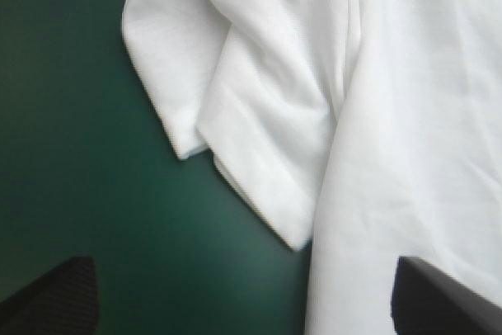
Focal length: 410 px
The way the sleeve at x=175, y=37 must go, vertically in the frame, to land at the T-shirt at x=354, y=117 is down.
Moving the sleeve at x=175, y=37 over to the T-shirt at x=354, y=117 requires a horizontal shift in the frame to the right.
